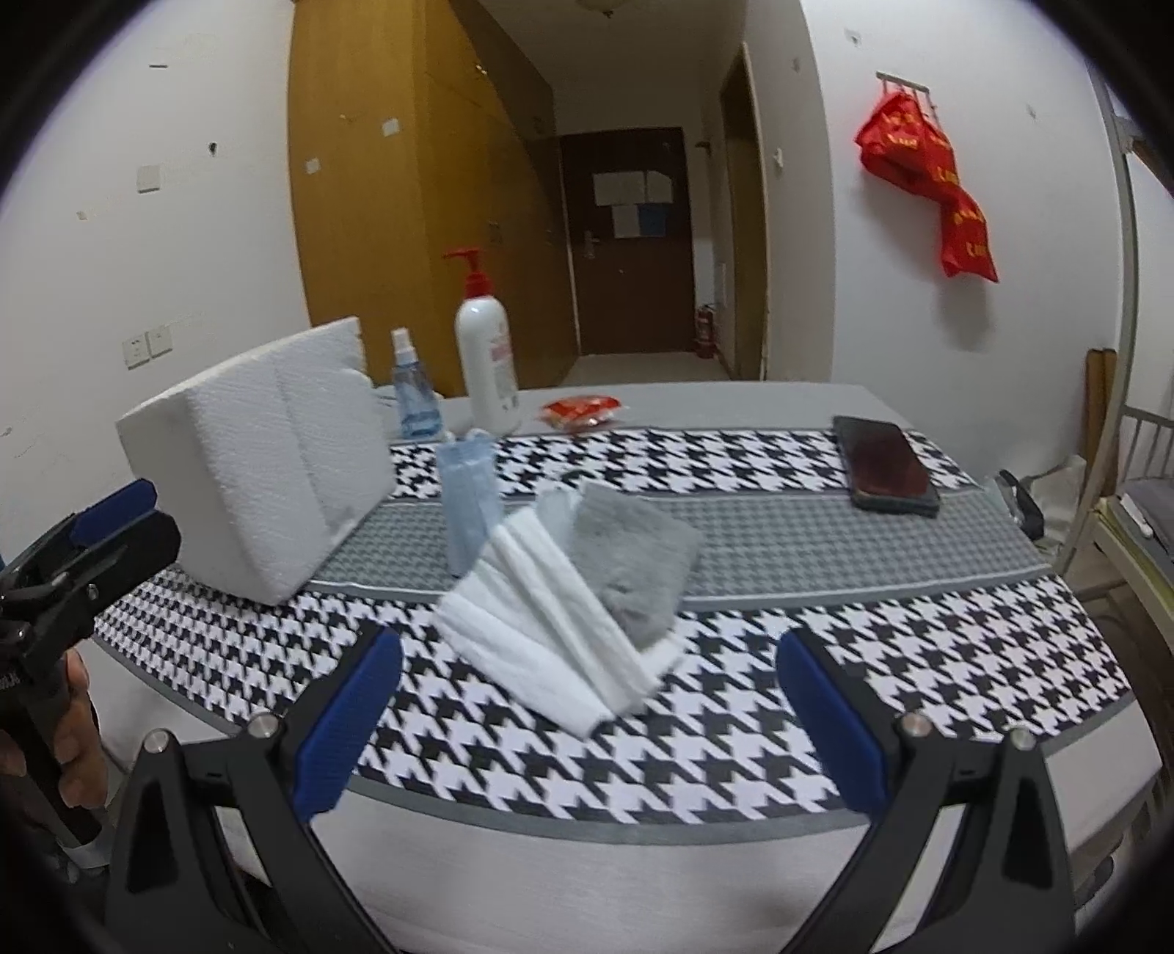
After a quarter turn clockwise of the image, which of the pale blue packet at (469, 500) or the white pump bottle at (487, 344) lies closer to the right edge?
The white pump bottle
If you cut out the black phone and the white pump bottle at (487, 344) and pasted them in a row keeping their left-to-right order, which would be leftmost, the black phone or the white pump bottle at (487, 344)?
The white pump bottle
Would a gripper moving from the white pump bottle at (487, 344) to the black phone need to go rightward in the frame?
Yes
